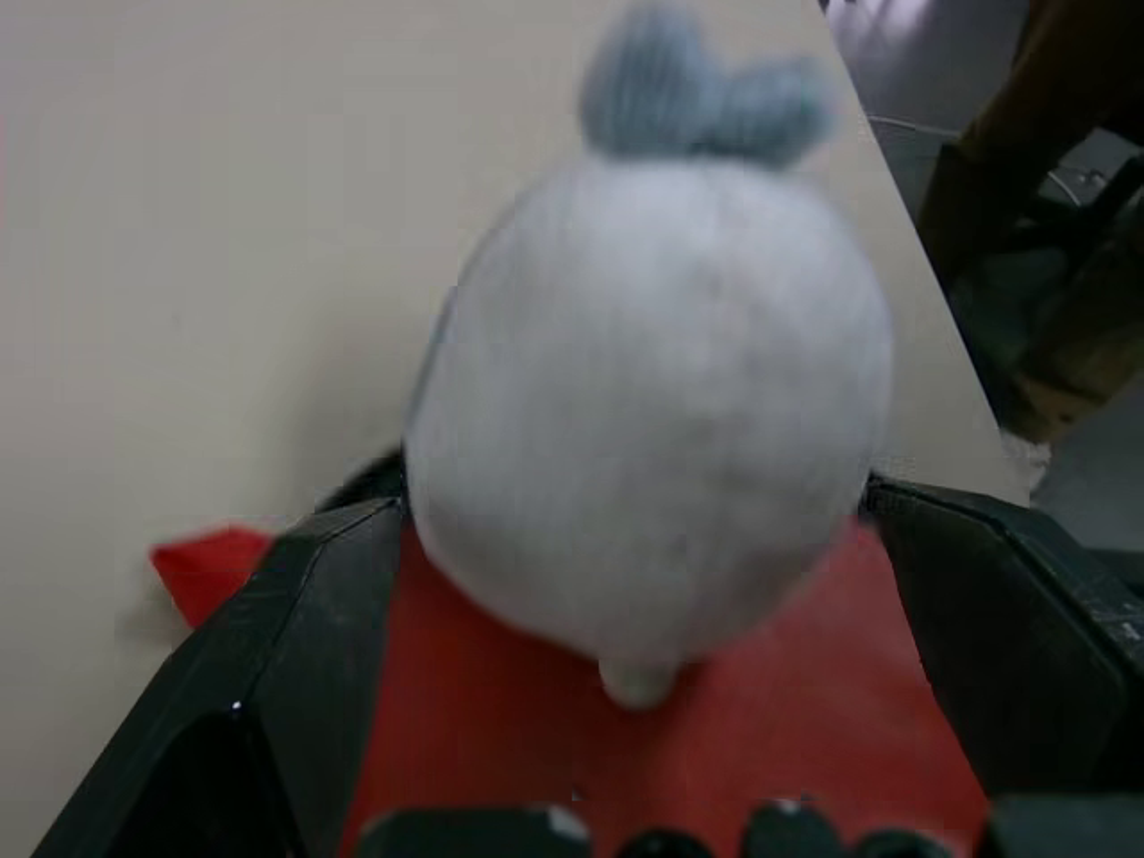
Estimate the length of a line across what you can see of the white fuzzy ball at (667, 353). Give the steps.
Real size ≈ 6.2 cm
Edges: (483, 240), (865, 475)
Size in the image = √((865 - 483)² + (475 - 240)²) = 448 px
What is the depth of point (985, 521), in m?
0.079
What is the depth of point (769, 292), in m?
0.086
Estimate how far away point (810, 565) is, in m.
0.101
